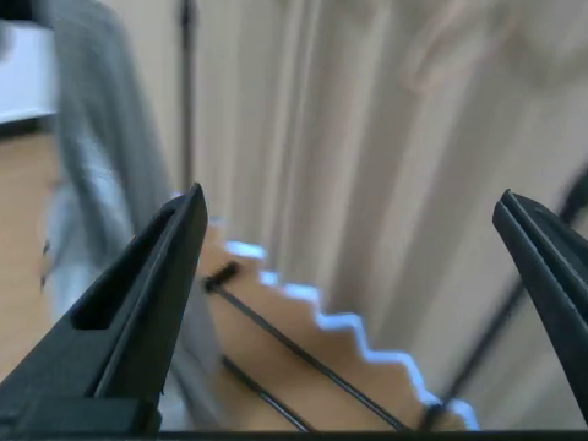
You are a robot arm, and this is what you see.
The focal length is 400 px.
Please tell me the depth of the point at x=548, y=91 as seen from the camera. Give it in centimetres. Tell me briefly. Roughly 60.9cm.
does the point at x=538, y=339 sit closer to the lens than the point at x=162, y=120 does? yes
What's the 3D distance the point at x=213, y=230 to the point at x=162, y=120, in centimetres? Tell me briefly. 40.6cm or so.
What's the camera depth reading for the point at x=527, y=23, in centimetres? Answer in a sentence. I'd say 59.1cm.
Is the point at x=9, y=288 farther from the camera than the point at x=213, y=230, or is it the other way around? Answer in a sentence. The more distant is the point at x=213, y=230.
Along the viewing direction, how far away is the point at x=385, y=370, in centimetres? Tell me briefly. Somewhere near 107.2cm.
